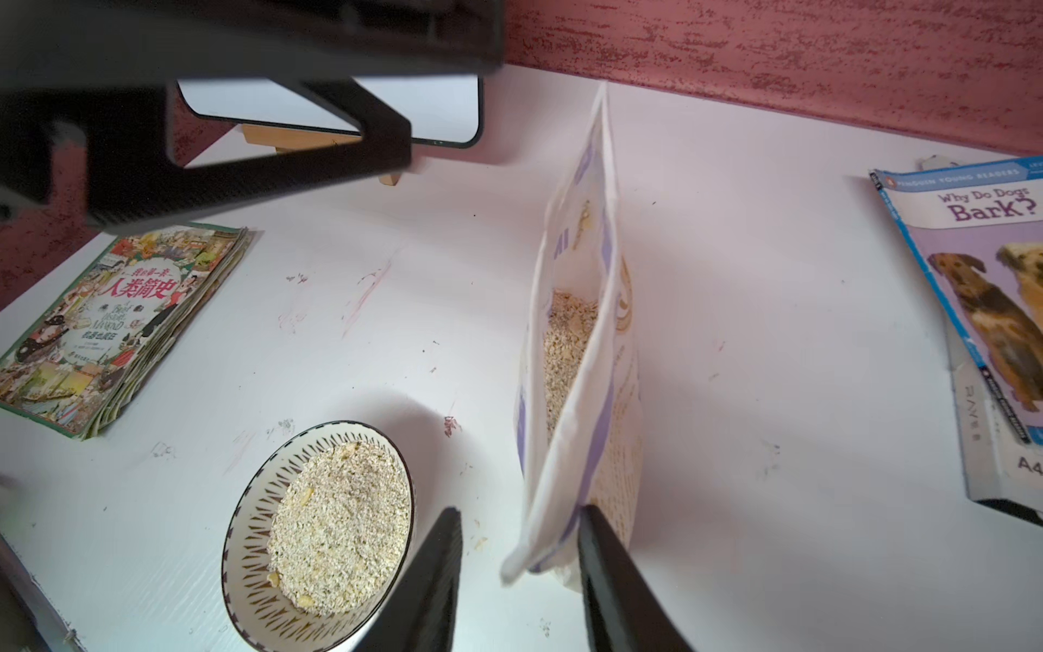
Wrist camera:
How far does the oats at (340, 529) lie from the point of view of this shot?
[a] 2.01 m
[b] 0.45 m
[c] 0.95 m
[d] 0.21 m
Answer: d
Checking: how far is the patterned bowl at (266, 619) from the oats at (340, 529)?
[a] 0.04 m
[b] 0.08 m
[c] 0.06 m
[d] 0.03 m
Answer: c
